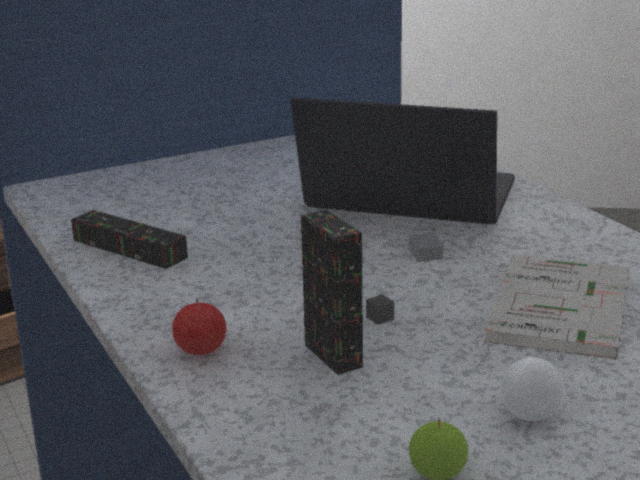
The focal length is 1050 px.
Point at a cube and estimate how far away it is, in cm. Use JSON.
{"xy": [380, 309], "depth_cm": 137.4}
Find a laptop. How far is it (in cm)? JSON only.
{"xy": [400, 159], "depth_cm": 165.8}
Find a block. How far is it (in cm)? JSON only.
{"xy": [426, 247], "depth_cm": 155.2}
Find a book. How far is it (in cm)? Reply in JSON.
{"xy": [560, 306], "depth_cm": 137.9}
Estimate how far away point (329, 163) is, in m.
1.704
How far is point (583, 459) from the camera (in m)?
1.097
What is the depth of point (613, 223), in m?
1.678
